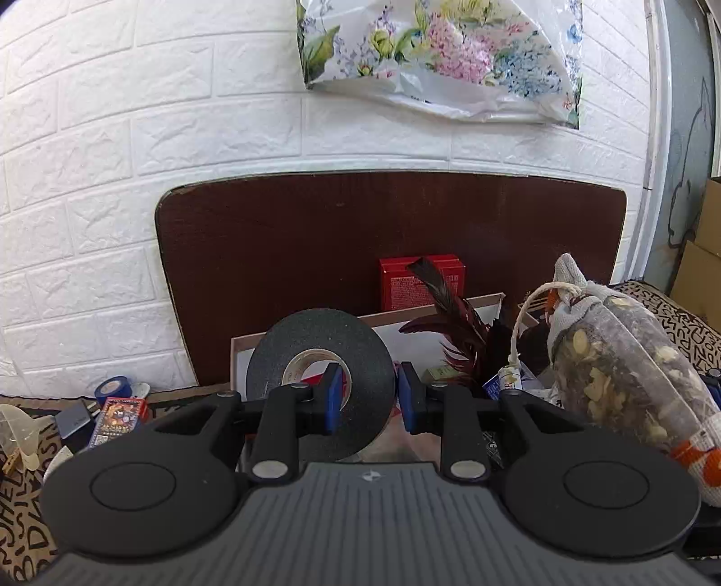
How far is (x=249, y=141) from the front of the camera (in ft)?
0.956

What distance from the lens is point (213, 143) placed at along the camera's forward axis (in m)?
0.278

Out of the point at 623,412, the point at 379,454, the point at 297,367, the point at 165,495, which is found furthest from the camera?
the point at 379,454

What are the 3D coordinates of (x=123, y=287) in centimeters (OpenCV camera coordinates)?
(-27.2, -0.4, 29.4)

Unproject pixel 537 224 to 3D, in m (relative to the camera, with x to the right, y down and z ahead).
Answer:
(0.245, -0.100, 0.448)

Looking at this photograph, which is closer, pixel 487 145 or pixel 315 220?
pixel 315 220

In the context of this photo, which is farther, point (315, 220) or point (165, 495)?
point (315, 220)

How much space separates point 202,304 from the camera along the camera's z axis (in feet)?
1.071

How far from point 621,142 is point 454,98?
47.9 centimetres

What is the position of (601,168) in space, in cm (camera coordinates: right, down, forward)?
(44.7, -23.9, 51.1)

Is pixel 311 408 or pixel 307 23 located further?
pixel 307 23

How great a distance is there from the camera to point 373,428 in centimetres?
12.0

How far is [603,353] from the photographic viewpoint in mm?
86

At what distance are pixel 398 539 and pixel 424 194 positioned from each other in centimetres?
36.0

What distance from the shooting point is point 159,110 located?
0.785 ft

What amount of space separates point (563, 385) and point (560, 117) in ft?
1.369

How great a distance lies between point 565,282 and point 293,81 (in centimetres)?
30.2

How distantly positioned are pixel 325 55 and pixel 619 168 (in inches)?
25.37

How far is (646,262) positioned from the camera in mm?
684

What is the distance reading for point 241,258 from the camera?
1.057 feet

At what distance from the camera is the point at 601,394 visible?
0.270 feet

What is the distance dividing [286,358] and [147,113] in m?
0.286

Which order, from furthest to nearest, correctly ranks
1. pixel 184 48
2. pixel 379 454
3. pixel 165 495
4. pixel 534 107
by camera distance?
pixel 534 107 → pixel 184 48 → pixel 379 454 → pixel 165 495
